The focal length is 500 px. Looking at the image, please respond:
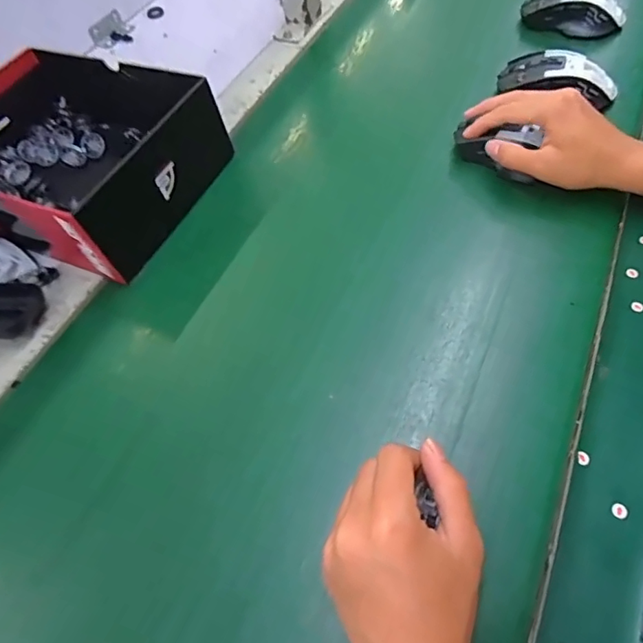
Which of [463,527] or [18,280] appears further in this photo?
[18,280]

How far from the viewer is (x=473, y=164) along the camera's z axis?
472 mm

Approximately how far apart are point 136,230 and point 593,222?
1.333 feet

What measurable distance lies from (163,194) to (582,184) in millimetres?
370

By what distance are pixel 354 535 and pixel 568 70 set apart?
487mm

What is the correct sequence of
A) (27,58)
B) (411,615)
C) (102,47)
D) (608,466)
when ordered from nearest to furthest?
(411,615)
(608,466)
(27,58)
(102,47)

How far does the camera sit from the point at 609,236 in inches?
16.65

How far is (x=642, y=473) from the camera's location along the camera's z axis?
12.27 inches

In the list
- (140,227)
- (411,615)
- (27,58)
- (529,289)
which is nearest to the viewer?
(411,615)

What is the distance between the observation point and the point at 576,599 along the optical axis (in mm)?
286

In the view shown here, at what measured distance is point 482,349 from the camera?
37.1 centimetres

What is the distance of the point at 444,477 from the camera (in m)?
0.281

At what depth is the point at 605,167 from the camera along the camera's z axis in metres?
0.397

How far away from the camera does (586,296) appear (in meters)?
0.384

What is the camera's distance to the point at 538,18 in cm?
56.7

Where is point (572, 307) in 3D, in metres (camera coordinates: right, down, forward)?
(0.197, -0.012, 0.380)

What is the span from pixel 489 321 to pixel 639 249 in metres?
0.145

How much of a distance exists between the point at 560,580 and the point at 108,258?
0.399 m

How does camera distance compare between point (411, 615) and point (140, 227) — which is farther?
point (140, 227)

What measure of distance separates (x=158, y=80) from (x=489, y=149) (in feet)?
1.062

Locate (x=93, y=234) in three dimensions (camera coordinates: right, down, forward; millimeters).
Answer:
(-181, -72, 414)

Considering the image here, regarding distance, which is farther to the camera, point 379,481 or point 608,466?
point 608,466

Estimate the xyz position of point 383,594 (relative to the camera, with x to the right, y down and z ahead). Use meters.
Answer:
(0.031, 0.128, 0.247)
